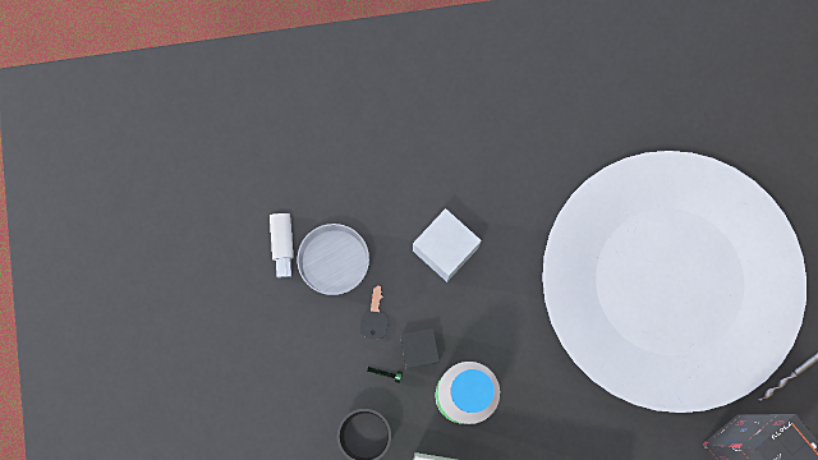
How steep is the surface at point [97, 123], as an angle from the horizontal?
around 0°
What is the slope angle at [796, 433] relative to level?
around 0°
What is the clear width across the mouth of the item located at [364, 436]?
around 3.8 cm
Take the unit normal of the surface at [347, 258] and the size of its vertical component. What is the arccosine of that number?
around 0°
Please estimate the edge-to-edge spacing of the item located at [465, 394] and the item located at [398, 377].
around 3.0 cm
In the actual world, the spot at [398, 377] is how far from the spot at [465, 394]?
around 13.6 cm
